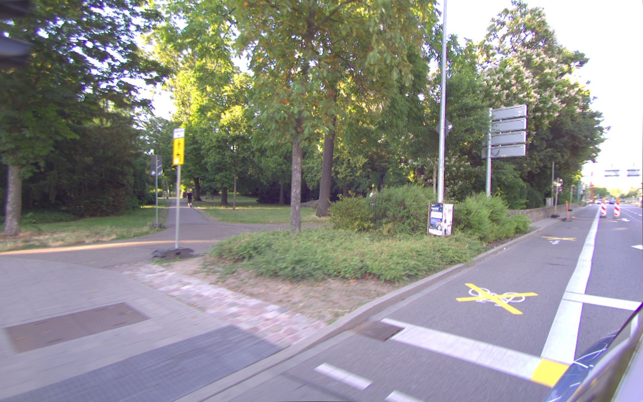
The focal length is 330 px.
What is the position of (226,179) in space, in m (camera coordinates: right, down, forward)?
(-10.05, -1.94, 36.85)

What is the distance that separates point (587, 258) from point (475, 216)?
280cm

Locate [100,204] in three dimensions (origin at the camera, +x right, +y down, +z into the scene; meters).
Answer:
(-11.80, 0.37, 18.11)

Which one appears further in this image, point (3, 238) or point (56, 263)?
point (3, 238)

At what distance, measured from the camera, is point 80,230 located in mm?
12184

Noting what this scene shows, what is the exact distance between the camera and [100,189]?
723 inches

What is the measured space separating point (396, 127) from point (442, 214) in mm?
3264

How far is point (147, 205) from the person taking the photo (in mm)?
31186

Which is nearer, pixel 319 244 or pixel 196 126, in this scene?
pixel 319 244

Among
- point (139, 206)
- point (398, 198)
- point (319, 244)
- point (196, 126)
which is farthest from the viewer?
point (196, 126)

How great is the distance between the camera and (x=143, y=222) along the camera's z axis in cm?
1533

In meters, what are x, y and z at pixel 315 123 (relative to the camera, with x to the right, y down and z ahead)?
(-0.03, -1.60, 7.49)

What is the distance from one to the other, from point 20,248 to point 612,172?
274ft

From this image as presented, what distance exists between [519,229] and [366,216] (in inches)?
301

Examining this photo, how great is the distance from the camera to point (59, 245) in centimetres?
965

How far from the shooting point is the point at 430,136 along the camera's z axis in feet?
46.4

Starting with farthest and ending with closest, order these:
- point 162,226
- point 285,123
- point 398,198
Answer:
point 162,226 > point 398,198 > point 285,123

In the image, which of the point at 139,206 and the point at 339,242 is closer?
the point at 339,242

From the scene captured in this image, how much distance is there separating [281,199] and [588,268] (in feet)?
138

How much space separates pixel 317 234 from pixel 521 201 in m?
17.6

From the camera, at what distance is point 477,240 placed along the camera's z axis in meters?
9.44

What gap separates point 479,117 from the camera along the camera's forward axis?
13.3m

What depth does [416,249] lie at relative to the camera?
6756mm
